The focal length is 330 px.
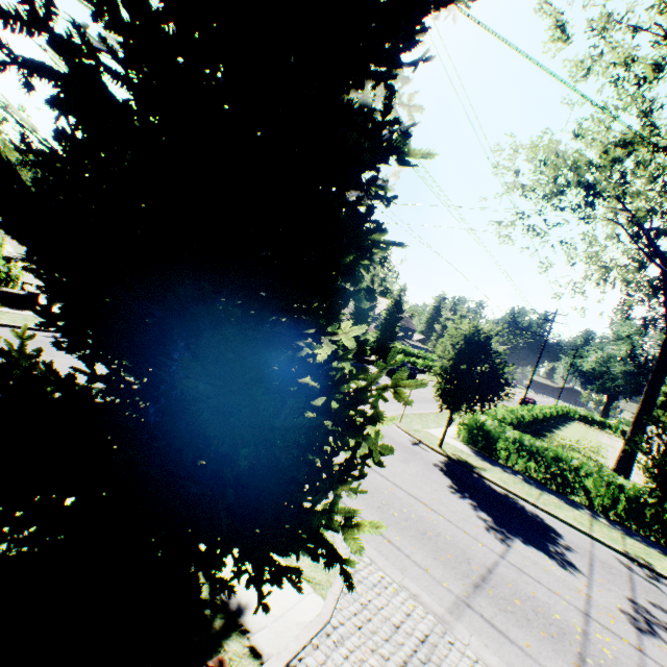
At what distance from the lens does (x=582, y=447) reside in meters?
30.4

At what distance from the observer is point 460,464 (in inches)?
569

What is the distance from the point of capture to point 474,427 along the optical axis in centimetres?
1773

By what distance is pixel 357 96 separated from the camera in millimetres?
4121

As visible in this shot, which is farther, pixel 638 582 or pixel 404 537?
pixel 638 582

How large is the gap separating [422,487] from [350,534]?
29.4 ft

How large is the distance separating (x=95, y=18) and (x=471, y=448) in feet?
63.1

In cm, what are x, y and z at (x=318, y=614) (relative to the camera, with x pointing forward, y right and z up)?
(507, -23, -427)

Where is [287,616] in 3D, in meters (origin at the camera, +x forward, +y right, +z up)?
(4.88, -0.68, -4.14)

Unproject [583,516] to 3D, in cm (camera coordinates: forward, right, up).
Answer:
(1291, 967, -708)

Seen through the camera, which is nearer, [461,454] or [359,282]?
[359,282]

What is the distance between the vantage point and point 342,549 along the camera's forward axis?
6.64 m

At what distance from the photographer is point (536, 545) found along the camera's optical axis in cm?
959

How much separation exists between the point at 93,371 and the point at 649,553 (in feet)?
56.2

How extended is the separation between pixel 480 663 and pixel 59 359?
1404 cm

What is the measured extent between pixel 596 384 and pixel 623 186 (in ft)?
227

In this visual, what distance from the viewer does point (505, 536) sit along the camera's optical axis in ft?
31.4

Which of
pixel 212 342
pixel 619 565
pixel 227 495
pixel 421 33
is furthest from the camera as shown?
pixel 619 565

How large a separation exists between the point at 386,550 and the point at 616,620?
5463 mm

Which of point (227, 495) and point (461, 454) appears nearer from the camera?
point (227, 495)

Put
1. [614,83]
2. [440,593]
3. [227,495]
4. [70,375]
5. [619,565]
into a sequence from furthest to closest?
[614,83]
[619,565]
[440,593]
[70,375]
[227,495]

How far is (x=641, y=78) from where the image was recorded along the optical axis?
47.2 ft

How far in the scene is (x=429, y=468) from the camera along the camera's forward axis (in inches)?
507
